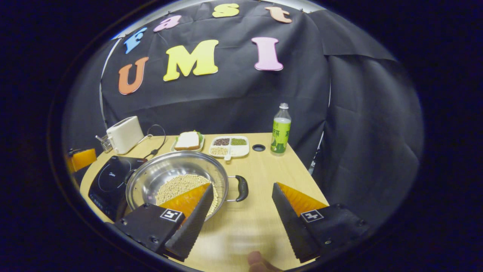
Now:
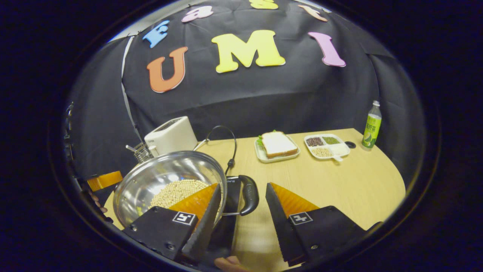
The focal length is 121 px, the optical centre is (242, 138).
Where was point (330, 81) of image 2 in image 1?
[262, 86]
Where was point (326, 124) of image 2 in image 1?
[256, 127]
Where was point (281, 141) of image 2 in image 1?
[192, 139]
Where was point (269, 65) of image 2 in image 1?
[203, 74]
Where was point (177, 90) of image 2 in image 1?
[135, 93]
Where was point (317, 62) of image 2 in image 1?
[248, 68]
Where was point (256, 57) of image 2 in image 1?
[194, 67]
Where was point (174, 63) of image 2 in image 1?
[137, 71]
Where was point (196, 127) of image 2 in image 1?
[145, 124]
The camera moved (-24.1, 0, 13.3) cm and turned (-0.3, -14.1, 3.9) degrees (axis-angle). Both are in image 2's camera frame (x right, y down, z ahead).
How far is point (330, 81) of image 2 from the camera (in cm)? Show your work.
In image 1: (262, 86)
Lens distortion: too large to triangulate
Estimated depth ≈ 46.6 cm
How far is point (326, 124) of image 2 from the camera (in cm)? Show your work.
In image 1: (256, 127)
Lens distortion: too large to triangulate
Estimated depth ≈ 59.4 cm
